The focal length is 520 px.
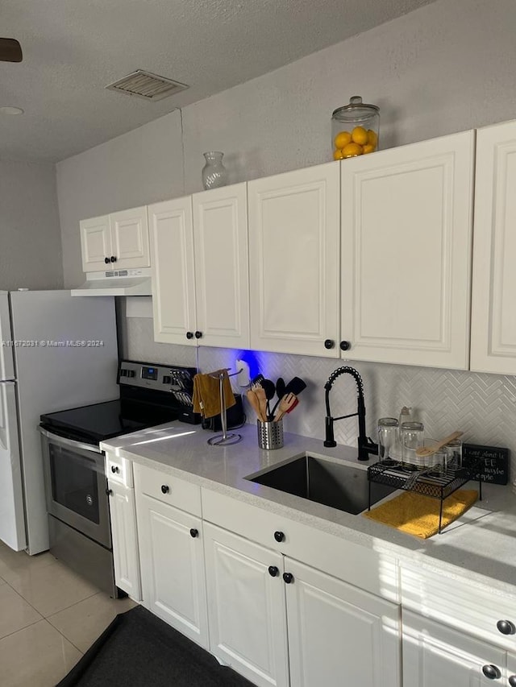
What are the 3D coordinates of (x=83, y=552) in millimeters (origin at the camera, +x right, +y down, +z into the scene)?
(-1021, 1226, 3047)

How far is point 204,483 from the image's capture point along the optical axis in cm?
211

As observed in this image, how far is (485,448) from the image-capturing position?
190 centimetres

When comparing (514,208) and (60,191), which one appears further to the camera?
(60,191)

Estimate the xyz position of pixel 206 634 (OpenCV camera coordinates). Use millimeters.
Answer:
(-218, 1238, 2215)

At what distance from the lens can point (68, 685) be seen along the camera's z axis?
2.27 metres

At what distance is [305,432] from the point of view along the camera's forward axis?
102 inches

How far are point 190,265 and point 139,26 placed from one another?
3.28 ft

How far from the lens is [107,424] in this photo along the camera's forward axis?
9.86ft

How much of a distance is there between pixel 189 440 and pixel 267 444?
1.52 ft

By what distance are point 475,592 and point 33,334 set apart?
113 inches

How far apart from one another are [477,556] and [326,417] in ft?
3.17

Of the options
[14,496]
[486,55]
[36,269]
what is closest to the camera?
[486,55]

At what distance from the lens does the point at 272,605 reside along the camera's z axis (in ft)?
6.26

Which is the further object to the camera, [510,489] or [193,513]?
[193,513]

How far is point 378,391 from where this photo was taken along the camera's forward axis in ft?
7.44

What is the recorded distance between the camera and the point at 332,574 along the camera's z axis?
1711 millimetres

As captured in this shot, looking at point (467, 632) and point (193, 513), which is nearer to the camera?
point (467, 632)

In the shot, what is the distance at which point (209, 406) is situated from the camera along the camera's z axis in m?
2.55

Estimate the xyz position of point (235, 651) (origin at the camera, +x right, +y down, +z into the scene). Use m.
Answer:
(-0.09, 1.24, 2.09)

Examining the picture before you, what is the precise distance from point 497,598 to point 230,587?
1074mm

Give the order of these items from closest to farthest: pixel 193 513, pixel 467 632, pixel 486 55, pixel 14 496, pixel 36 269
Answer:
pixel 467 632
pixel 486 55
pixel 193 513
pixel 14 496
pixel 36 269

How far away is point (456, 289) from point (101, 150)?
9.42 feet
